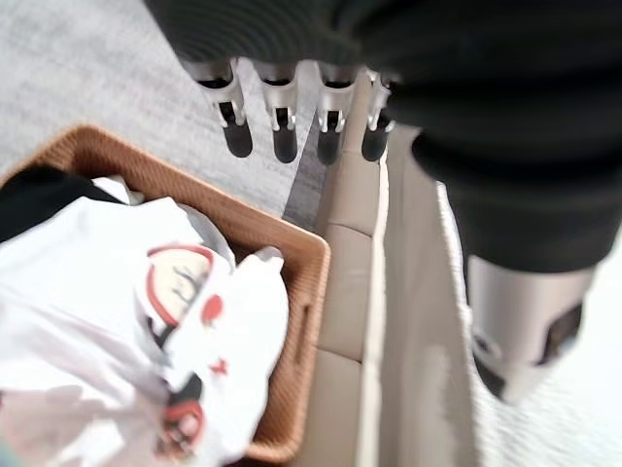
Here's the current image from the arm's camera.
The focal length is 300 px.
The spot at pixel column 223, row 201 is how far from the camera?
~43.5 centimetres.
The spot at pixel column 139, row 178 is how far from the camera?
~41.3 centimetres.
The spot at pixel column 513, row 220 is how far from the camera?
~6.1 centimetres.
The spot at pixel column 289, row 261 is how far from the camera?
~48.6 centimetres.
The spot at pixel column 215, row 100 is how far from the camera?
~13.0 centimetres.
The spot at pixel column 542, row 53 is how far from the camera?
~4.3 centimetres.
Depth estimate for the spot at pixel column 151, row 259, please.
~32.6 centimetres.
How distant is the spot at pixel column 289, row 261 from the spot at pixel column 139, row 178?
~23.7 centimetres.
